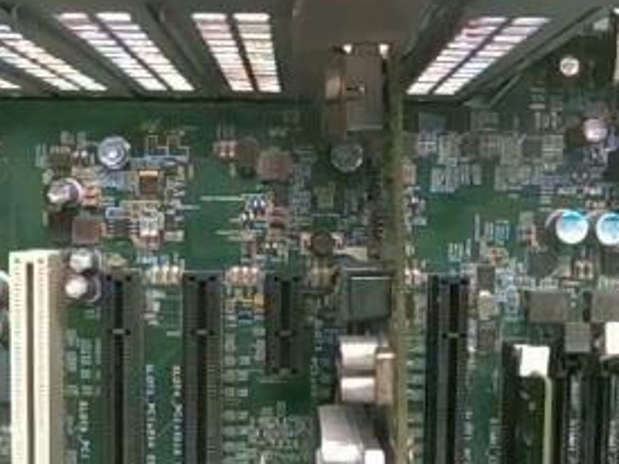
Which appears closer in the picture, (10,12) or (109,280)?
(10,12)

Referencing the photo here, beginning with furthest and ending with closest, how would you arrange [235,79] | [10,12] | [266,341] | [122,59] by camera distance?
[266,341] > [235,79] > [122,59] > [10,12]

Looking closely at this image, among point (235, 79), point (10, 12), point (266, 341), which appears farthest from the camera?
point (266, 341)

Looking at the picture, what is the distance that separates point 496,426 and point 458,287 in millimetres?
38

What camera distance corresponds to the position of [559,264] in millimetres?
226

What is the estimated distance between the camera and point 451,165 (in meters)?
0.23

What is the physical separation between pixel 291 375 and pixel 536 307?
6.5 cm

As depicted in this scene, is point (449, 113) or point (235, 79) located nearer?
point (235, 79)

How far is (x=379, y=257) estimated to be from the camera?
0.23 meters

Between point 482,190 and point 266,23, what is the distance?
0.340ft

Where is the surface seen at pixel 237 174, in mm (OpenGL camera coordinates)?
(-18, 14, -226)

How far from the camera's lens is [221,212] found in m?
0.23

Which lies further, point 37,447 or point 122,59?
point 37,447

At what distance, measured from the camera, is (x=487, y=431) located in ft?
0.74

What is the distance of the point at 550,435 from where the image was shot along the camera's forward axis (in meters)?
0.20

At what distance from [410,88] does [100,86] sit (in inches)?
2.81

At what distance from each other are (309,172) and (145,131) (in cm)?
4.3

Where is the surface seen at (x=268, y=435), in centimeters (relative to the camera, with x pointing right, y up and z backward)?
(-1.0, -5.2, -22.6)

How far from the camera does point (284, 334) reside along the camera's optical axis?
0.22 m

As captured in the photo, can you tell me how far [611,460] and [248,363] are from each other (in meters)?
0.10

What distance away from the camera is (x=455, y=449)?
0.735 feet

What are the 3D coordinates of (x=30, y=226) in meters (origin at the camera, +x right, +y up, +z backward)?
(-0.071, 0.001, -0.226)

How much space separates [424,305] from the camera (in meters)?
0.23
